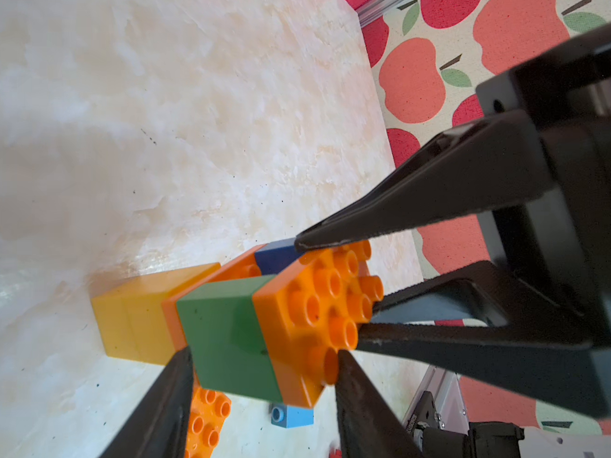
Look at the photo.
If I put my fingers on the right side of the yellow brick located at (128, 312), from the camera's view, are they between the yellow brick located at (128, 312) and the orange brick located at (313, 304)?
yes
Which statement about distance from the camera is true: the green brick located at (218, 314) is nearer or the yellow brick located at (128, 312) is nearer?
the green brick is nearer
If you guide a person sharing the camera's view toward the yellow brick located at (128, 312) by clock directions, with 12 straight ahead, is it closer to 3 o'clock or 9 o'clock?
9 o'clock
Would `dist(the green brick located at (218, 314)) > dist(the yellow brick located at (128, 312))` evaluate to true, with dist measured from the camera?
no
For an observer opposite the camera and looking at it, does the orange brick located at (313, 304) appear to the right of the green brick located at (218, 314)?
no
